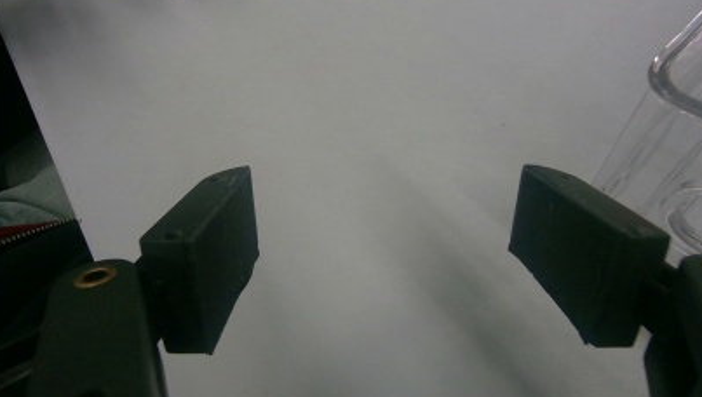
sensor-to-spot at pixel (432, 51) distance: 0.20 m
camera range to the spot at pixel (589, 100): 0.16 m
the spot at pixel (324, 49) camera depth: 0.22 m
